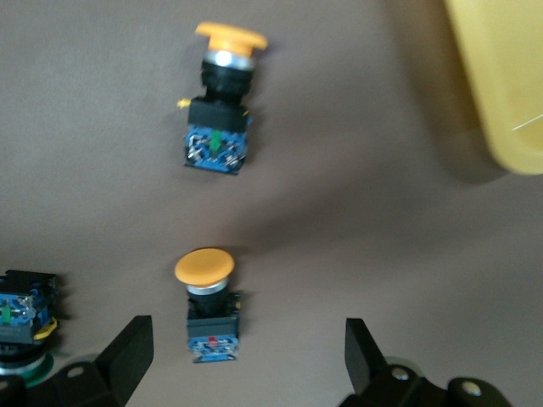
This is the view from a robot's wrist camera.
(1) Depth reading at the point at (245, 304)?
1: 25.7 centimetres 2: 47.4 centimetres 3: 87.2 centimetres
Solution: 1
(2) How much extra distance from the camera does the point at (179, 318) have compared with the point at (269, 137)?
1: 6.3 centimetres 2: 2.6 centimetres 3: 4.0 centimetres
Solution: 3
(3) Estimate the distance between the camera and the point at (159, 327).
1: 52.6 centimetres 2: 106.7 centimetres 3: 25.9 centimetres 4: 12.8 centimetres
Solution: 3
